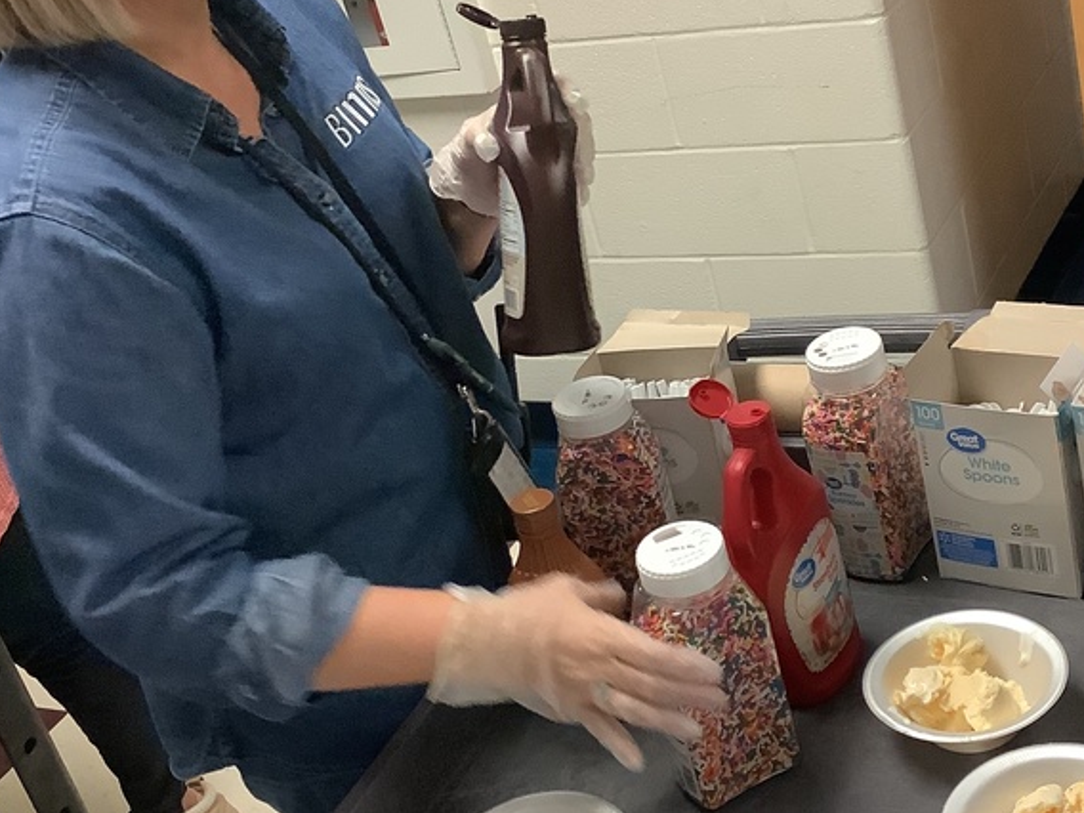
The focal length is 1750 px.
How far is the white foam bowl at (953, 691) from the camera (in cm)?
129.1
